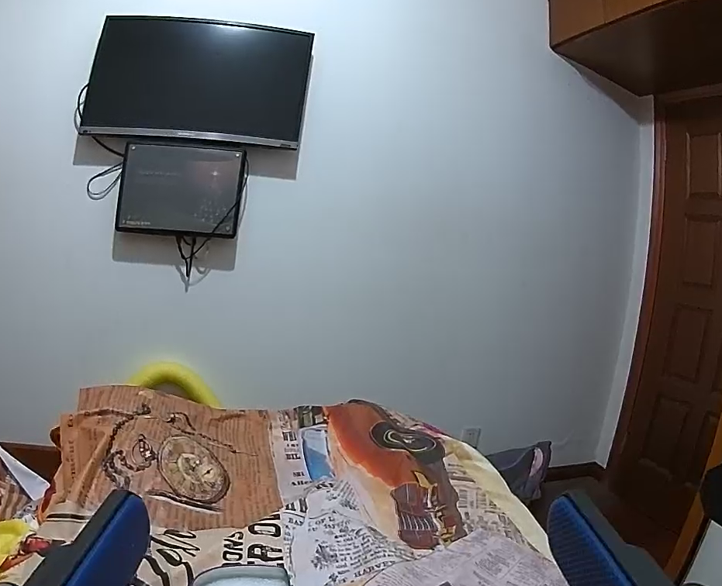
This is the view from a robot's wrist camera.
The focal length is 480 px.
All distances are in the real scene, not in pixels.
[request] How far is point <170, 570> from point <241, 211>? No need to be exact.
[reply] about 128 cm
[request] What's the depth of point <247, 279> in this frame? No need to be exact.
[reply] about 157 cm
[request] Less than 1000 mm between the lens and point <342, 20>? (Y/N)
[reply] N
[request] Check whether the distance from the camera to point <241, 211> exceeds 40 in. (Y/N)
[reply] Y
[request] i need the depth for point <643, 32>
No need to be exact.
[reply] about 146 cm
